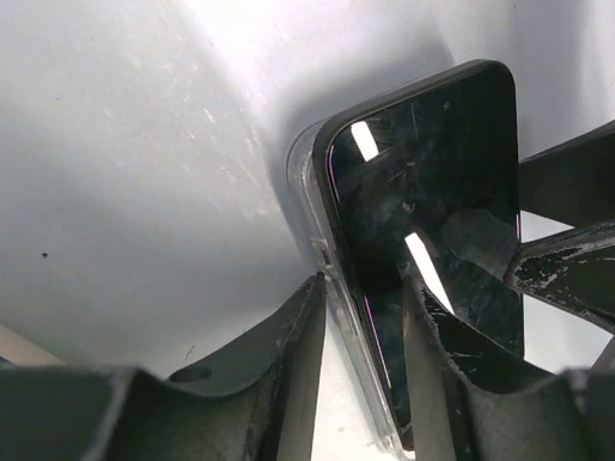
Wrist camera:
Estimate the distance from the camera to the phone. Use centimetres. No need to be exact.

Approx. 13 centimeters

